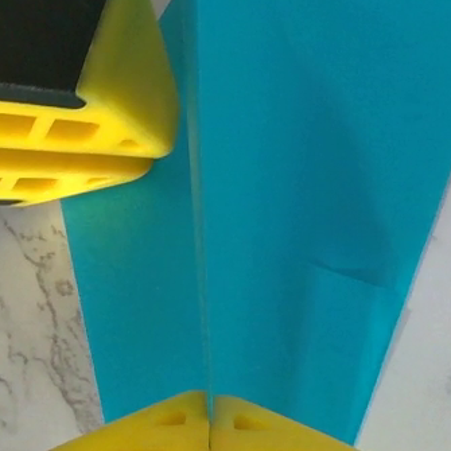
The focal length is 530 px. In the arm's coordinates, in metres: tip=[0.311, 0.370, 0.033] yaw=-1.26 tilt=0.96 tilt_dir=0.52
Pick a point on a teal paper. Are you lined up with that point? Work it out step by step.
Teal paper: pixel (331, 51)
Going straight down, the gripper lands at: (236, 435)
Offset right in the image ≈ 0.030 m
Offset up in the image ≈ 0.092 m
Image right, in the arm's axes = (cos(yaw), sin(yaw)) = (cos(-1.26), sin(-1.26)) = (0.306, -0.952)
Image up, in the arm's axes = (-sin(yaw), cos(yaw)) = (0.952, 0.306)
Move = offset right × image right + offset up × image up = 0.030 × (0.306, -0.952) + 0.092 × (0.952, 0.306) = (0.097, 0.000) m
Target = tip + move = (0.311, 0.370) + (0.097, 0.000) = (0.408, 0.370) m
Distance to move = √(0.097² + 0.000²) = 0.097 m
Lined up (within 0.02 m)? 0.097 ≥ 0.02, so no
